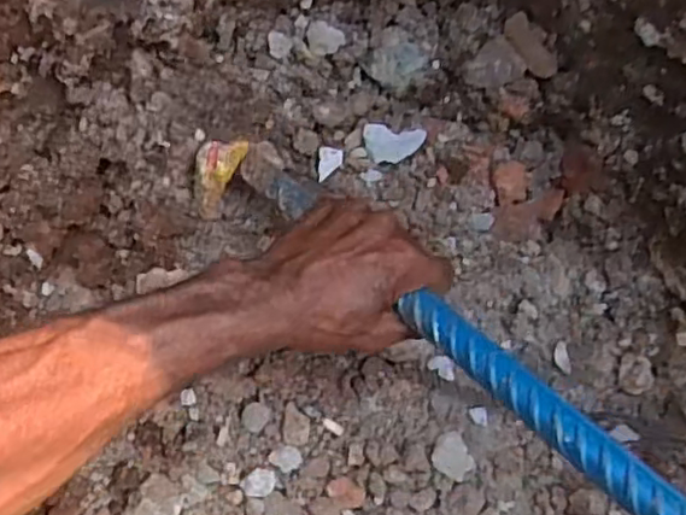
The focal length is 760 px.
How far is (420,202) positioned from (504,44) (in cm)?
12.7

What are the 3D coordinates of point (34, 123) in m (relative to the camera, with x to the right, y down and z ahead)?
(-0.227, -0.098, 0.551)

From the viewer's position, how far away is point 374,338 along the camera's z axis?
1.464ft

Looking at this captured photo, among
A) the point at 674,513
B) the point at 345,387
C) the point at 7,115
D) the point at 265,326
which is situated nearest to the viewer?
the point at 674,513

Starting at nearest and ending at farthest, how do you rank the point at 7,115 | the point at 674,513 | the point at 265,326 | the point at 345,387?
the point at 674,513 < the point at 265,326 < the point at 7,115 < the point at 345,387

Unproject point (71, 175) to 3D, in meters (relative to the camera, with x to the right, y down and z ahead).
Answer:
(-0.199, -0.060, 0.551)

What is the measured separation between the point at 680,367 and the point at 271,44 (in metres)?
0.371

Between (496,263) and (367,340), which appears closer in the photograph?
(367,340)

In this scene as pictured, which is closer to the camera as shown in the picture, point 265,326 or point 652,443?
point 265,326

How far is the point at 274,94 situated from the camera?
566mm

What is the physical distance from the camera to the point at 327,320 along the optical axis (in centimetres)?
42.9

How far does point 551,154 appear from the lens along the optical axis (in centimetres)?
60.6

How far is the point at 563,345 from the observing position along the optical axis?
22.79 inches

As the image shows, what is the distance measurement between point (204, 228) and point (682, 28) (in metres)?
0.342

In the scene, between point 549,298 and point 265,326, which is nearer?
point 265,326

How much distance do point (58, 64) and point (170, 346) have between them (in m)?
0.237

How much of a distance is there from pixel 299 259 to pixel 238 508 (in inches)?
9.32

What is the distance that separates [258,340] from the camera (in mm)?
408

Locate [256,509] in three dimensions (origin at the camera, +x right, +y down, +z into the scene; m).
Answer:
(-0.065, 0.190, 0.564)

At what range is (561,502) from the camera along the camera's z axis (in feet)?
1.847

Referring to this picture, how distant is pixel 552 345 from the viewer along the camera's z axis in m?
0.581

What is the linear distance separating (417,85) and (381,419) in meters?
0.255

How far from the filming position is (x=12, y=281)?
1.840 ft
